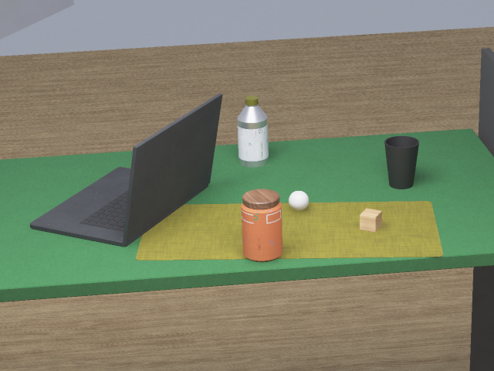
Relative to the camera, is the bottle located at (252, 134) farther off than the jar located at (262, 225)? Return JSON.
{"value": true}
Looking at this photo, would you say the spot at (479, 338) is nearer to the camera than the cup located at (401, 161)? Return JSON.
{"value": false}
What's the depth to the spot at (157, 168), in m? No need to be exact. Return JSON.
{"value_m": 2.6}
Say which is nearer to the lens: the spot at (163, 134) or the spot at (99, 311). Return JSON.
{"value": "spot at (163, 134)"}
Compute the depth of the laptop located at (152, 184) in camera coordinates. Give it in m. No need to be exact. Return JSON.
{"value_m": 2.6}
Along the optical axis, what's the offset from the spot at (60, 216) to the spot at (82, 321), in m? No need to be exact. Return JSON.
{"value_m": 1.5}
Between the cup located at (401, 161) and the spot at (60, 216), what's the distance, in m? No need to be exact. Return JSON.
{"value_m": 0.7}
